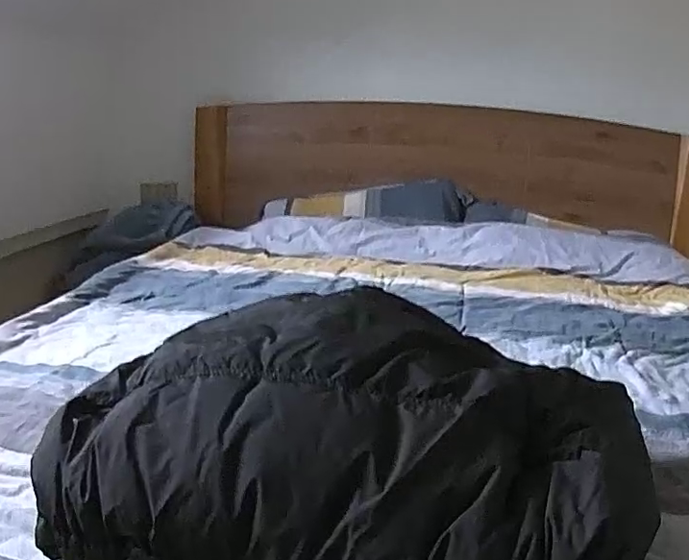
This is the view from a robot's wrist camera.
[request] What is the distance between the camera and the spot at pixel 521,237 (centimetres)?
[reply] 169.8 centimetres
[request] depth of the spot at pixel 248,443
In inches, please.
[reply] 16.2 inches
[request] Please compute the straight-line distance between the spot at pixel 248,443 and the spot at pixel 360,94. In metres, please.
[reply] 1.830 metres
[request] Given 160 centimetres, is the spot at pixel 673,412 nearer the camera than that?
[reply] Yep
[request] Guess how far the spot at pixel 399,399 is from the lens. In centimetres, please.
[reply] 45.6 centimetres
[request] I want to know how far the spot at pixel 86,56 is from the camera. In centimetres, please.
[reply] 204.1 centimetres
